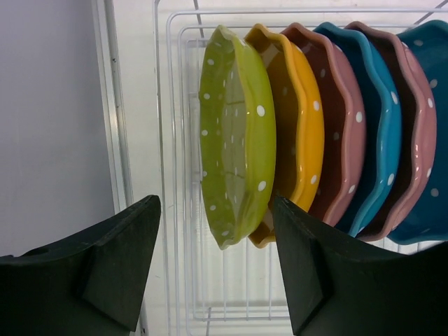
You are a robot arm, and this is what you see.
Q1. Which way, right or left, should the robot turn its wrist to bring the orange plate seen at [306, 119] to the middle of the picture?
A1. right

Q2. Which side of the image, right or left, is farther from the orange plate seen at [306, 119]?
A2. left

